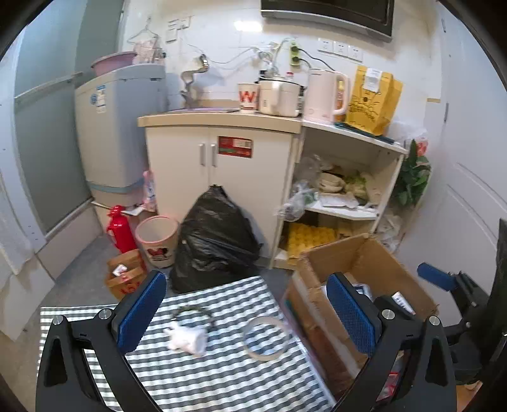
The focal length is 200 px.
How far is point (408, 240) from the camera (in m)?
0.887
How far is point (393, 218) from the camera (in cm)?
92.7
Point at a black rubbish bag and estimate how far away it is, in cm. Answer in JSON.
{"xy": [217, 251], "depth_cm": 84.2}
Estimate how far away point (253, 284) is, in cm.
40.7
